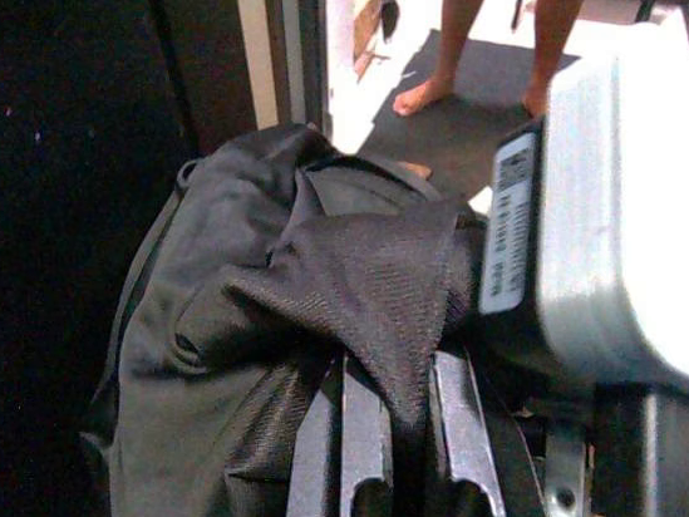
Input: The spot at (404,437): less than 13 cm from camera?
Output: Yep
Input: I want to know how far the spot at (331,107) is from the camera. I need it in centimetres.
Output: About 117.1 cm.
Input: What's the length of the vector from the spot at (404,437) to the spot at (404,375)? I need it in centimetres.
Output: Somewhere around 0.9 cm.
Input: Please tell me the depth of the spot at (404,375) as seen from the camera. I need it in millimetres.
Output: Around 79 mm.
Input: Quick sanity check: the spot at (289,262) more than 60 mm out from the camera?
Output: Yep
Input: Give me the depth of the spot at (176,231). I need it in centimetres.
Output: Around 28.5 cm.
